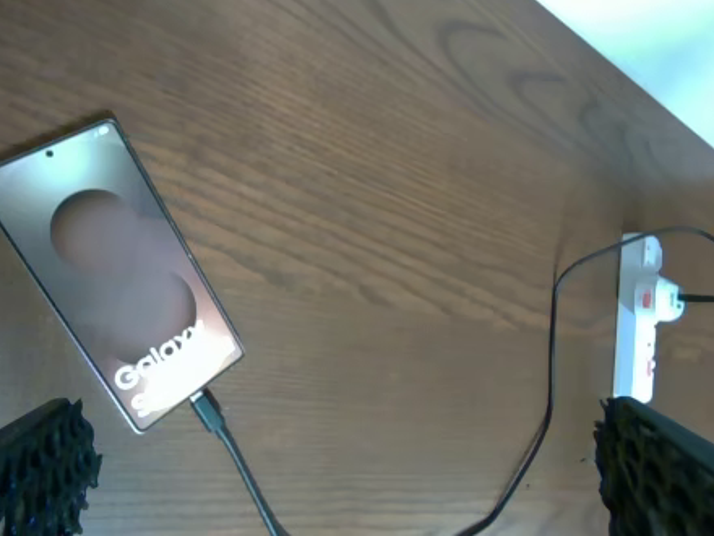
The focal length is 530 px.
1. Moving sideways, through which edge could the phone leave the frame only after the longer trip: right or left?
right
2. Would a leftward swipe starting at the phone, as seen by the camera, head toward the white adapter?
no
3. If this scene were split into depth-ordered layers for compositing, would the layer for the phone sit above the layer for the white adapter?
yes
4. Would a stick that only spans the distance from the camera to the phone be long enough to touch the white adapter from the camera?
no
